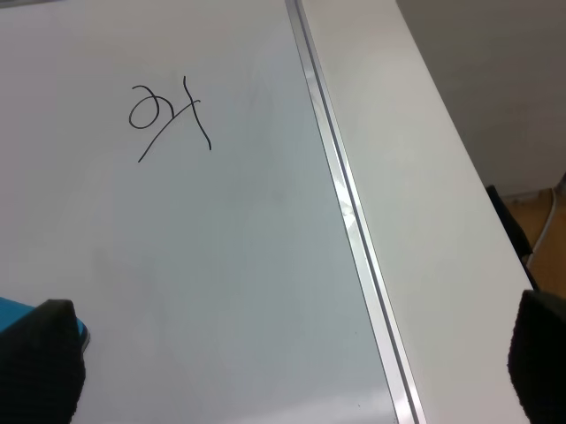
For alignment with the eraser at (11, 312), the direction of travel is left.
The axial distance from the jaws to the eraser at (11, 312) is 25.3 cm.
